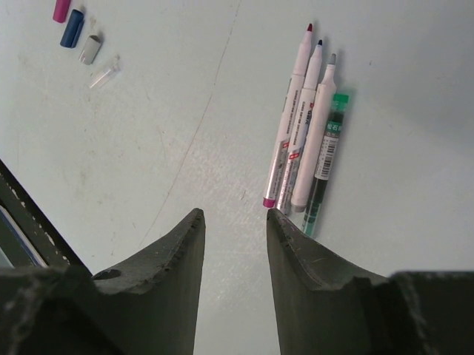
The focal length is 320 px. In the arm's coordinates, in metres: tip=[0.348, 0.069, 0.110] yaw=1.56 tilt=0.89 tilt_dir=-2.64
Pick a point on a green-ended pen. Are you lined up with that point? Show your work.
Green-ended pen: at (341, 99)
Going straight down, the gripper lands at: (302, 186)
Error right in the image ≈ 0.023 m
Error up in the image ≈ 0.059 m
Image right, in the arm's axes = (cos(yaw), sin(yaw)) = (cos(1.56), sin(1.56)) = (0.011, 1.000)
Image up, in the arm's axes = (-sin(yaw), cos(yaw)) = (-1.000, 0.011)
Move = error right * image right + error up * image up = 0.023 * (0.011, 1.000) + 0.059 * (-1.000, 0.011) = (-0.059, 0.024) m
Goal = tip + move = (0.348, 0.069) + (-0.059, 0.024) = (0.289, 0.093) m
Distance to move = sqrt((-0.059)^2 + 0.024^2) = 0.064 m
Lined up (within 0.02 m)? 0.064 >= 0.02, so no
